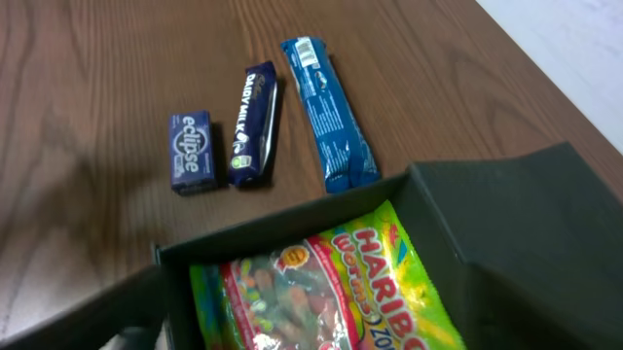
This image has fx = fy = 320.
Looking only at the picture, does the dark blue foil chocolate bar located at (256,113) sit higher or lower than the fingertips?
Higher.
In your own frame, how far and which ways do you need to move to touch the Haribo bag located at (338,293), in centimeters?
Right by 2.1 cm / down by 10.7 cm / forward by 10.5 cm.
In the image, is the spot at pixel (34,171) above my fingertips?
Yes.
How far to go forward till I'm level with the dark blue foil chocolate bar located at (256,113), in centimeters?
23.4 cm.
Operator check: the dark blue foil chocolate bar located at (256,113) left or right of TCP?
Left.
